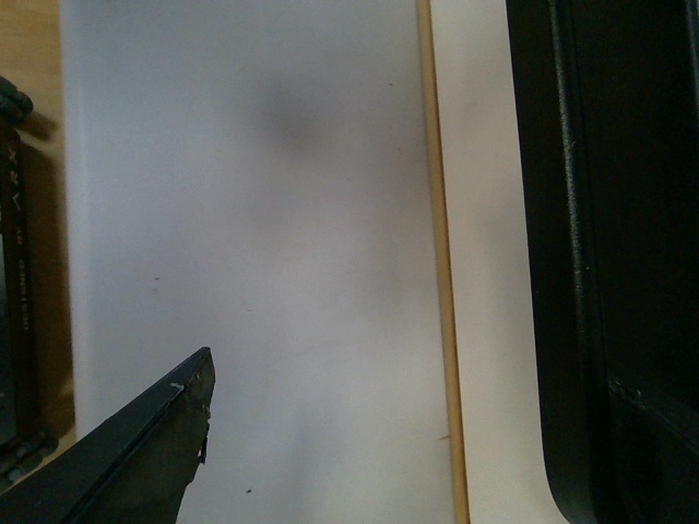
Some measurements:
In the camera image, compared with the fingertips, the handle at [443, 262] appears higher.
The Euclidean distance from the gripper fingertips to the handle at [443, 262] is 16 centimetres.
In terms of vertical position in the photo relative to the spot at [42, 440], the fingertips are further up.
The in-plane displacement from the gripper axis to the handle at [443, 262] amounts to 5 centimetres right and 5 centimetres down.
